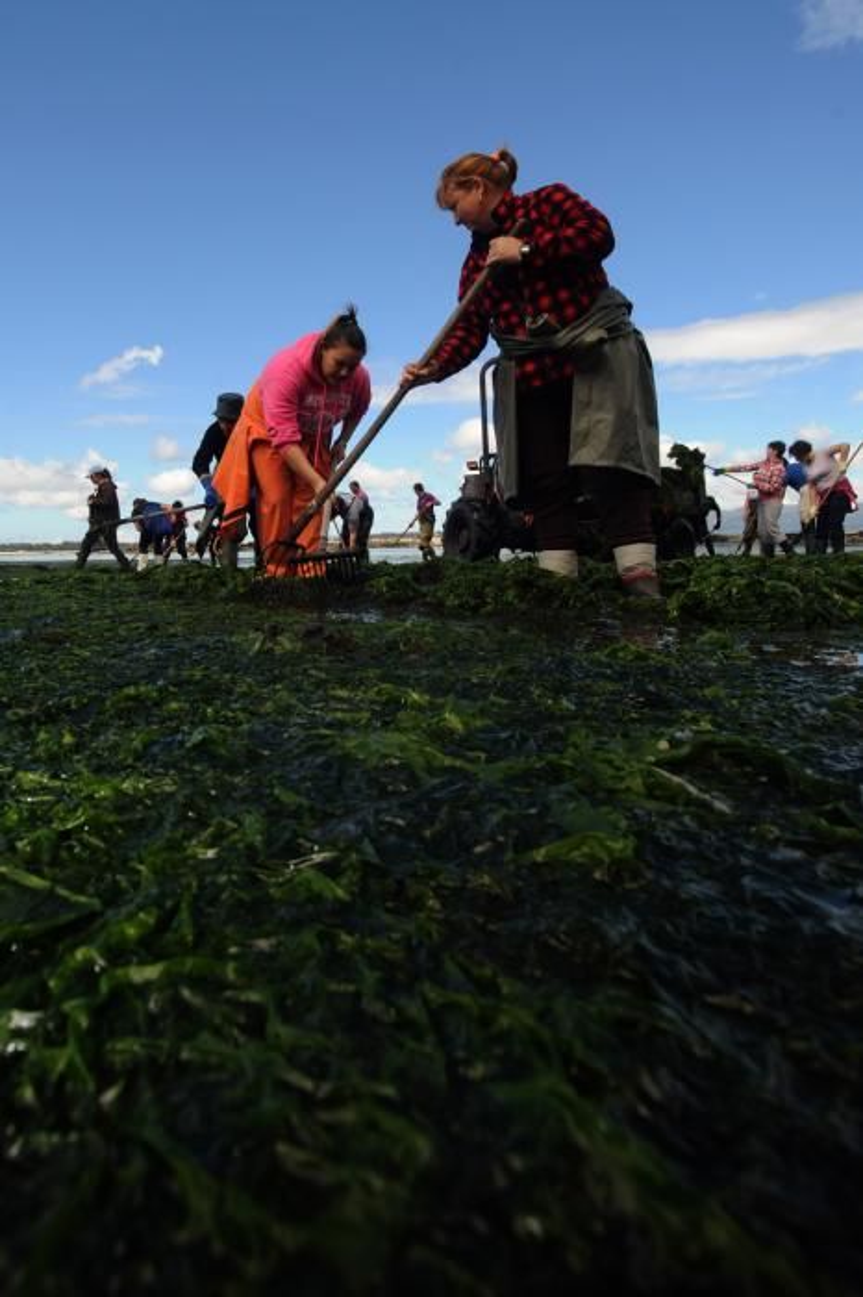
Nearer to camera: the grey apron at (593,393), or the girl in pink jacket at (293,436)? grey apron
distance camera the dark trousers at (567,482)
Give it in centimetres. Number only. 323.6
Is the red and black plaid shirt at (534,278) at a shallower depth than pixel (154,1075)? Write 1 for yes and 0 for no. 0
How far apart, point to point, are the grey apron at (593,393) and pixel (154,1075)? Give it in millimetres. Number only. 2438
